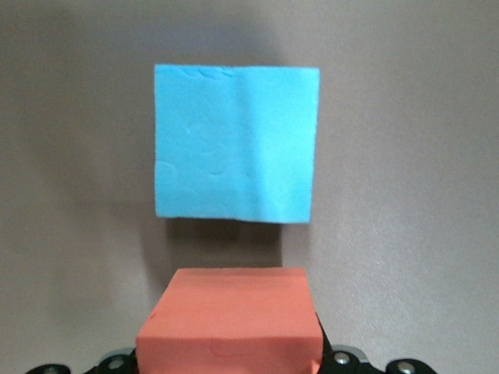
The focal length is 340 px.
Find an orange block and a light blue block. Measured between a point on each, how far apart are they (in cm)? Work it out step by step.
Orange block: pixel (229, 341), depth ≈ 10.8 cm
Light blue block: pixel (236, 142), depth ≈ 12.9 cm
Difference in the image plane ≈ 6.7 cm
Depth difference = 12.9 − 10.8 = 2.1 cm
Distance = √(difference in the image plane² + depth difference²) = √(6.7² + 2.1²) = 7.0 cm
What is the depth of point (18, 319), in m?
0.20
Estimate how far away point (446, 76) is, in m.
0.18
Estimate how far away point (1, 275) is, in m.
0.20
